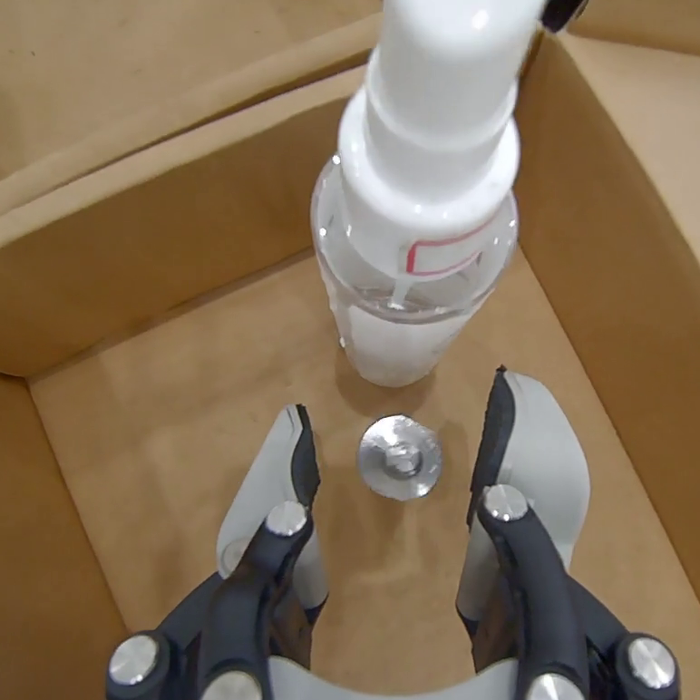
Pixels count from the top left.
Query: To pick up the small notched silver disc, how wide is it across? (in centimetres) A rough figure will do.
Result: Approximately 3 cm.
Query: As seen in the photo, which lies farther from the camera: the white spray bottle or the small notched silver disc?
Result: Looks like the small notched silver disc.
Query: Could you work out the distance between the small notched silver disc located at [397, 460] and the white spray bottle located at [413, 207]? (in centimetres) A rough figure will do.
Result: I get 11 cm.
